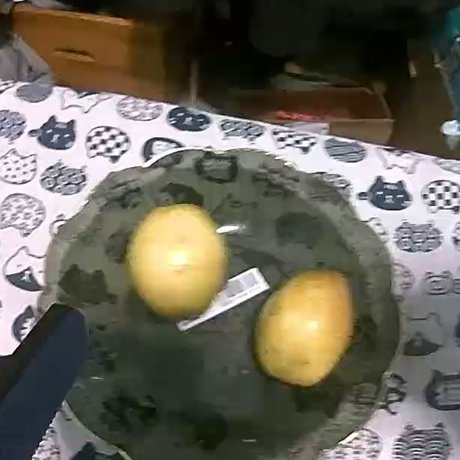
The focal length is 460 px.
the yellow fruit at pixel (306, 323) real width = 59 millimeters
the white label at pixel (244, 286)/the yellow fruit at pixel (306, 323) closer to camera = the yellow fruit
distance from camera to the green bowl = 286 millimeters
